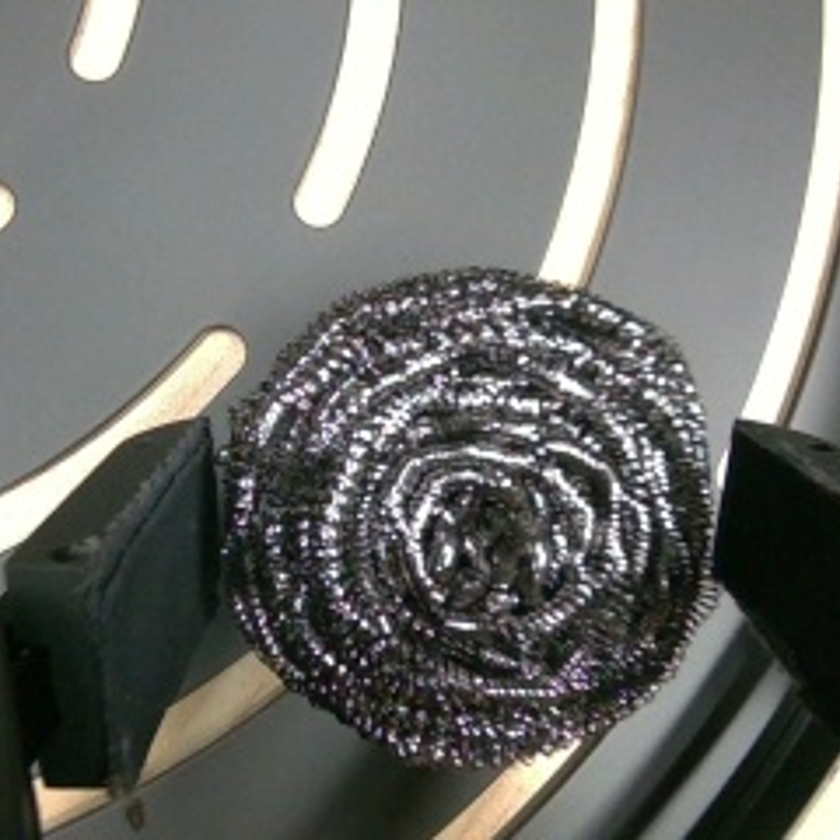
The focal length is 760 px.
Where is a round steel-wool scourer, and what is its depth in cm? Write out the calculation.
Location: (467, 551)
Endpoints: (469, 271), (469, 764)
Apparent size = 764 - 271 = 493 px
Physical size ≈ 5.3 cm
Depth = focal length × physical size / apparent size = 760 × 5.3 / 493 = 8.2 cm
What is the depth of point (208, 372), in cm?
11.7
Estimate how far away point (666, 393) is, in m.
0.082
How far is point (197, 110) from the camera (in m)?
0.119
